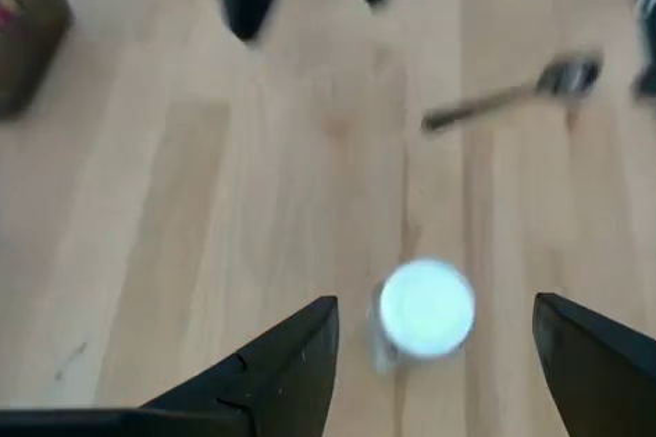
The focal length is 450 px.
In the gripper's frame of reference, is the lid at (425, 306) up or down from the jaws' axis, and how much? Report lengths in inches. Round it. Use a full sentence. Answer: The up/down move of the end effector in its own frame that lines it up with the lid at (425, 306) is 2 in down.
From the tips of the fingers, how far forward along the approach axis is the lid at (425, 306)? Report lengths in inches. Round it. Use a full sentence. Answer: The approach-axis offset between the TCP and the lid at (425, 306) is 4 in.
